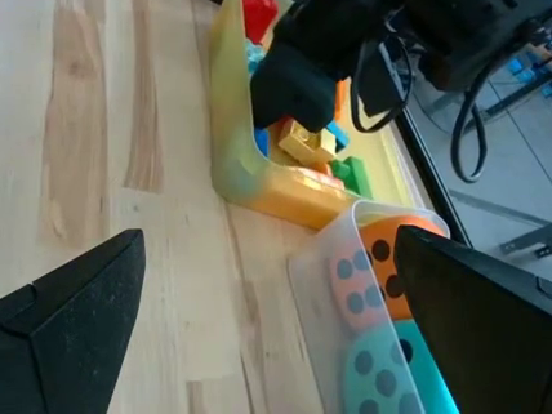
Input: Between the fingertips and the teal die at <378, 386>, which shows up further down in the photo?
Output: the teal die at <378, 386>
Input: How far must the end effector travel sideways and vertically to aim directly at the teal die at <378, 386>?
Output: right: 78 millimetres, then down: 165 millimetres
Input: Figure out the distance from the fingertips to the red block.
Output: ~378 millimetres
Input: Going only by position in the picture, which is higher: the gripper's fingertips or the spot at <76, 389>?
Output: the gripper's fingertips
